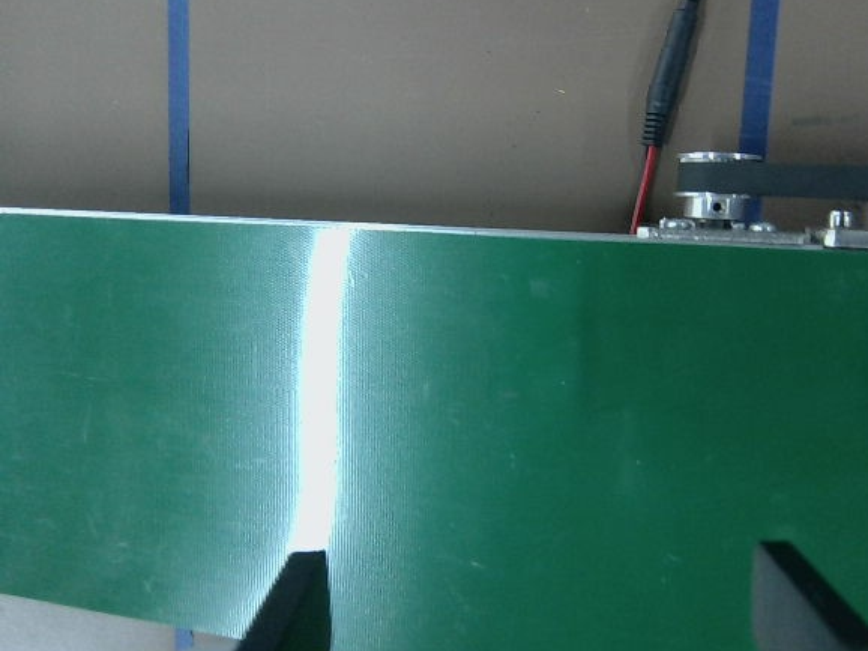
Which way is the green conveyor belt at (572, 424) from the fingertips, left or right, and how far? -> To line the gripper up with the green conveyor belt at (572, 424), it needs to move 0.016 m right.
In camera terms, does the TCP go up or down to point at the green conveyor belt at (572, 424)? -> In image space, the end effector points at the green conveyor belt at (572, 424) after moving up.
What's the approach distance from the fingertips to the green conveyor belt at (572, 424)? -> Along the tool axis, the green conveyor belt at (572, 424) sits beyond the tool tip by 0.066 m.
